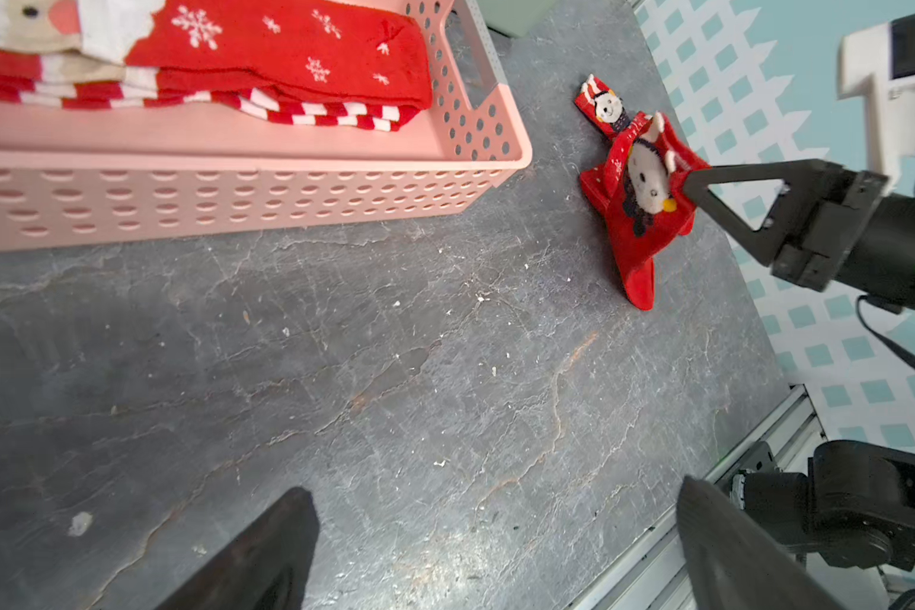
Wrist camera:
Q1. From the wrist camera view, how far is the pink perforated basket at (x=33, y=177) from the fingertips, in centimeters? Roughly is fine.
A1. 19 cm from the fingertips.

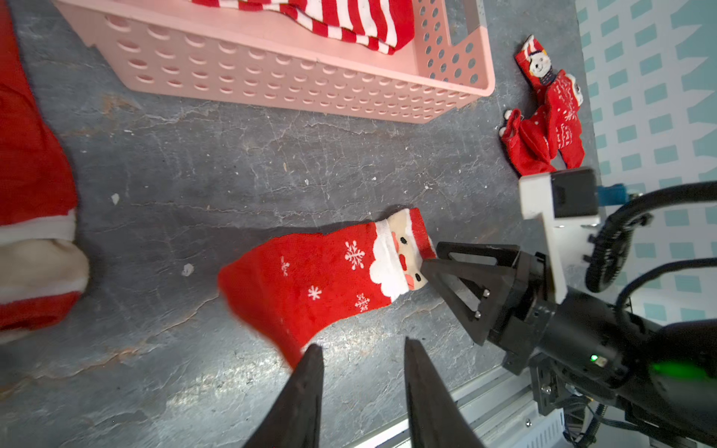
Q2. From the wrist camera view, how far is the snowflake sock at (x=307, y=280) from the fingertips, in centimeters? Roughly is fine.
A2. 11 cm from the fingertips.

